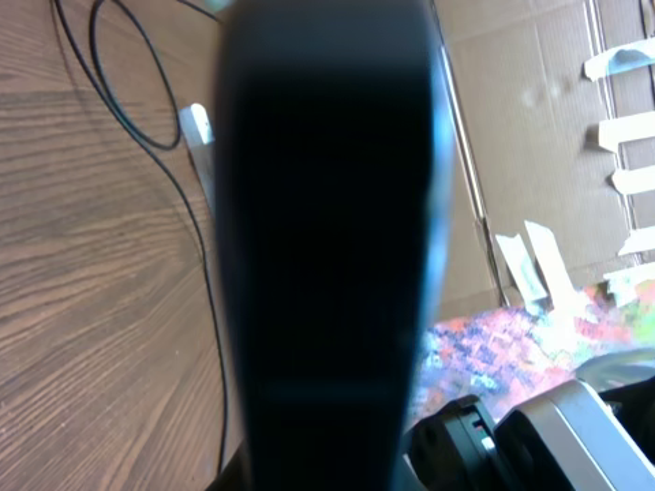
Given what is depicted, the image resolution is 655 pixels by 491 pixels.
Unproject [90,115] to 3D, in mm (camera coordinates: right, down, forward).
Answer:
(-216, -119, 400)

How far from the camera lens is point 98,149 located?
0.398 metres

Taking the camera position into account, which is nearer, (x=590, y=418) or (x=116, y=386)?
(x=590, y=418)

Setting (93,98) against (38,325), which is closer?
(38,325)

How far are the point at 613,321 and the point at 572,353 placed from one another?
0.123 m

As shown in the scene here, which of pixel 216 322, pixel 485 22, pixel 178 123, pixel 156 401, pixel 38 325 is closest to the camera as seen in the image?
pixel 38 325

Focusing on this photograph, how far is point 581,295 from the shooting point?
105.4 centimetres

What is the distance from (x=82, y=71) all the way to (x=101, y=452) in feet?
1.075

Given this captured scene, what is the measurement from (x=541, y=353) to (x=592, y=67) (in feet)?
2.188

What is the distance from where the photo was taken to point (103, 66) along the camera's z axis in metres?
0.442

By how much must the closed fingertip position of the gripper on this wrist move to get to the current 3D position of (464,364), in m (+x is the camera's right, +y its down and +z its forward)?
(0.346, 0.266, 1.018)

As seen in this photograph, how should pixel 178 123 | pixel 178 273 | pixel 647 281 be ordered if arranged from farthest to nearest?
pixel 647 281
pixel 178 123
pixel 178 273

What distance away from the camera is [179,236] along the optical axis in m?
0.506

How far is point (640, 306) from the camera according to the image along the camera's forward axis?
3.434 feet

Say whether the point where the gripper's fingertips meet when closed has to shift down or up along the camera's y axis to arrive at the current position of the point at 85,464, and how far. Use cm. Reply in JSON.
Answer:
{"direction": "down", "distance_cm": 11.0}

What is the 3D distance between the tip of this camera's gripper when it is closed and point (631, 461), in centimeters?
9.4

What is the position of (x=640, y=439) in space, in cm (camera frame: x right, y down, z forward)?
(14.0, 8.7, 19.6)

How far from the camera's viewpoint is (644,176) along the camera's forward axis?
0.970m

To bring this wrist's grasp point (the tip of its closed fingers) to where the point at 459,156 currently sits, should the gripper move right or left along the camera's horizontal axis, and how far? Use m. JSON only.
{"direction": "right", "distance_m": 0.294}

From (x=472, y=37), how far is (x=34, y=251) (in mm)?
918

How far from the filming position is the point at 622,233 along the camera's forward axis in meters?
1.007

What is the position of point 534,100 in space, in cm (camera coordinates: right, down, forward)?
(44.4, -31.2, 94.8)

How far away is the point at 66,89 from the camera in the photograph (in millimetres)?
376

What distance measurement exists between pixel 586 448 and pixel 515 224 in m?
0.974

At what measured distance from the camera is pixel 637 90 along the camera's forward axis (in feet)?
3.038

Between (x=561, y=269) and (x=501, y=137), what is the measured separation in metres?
0.347

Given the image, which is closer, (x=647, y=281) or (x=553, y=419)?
(x=553, y=419)
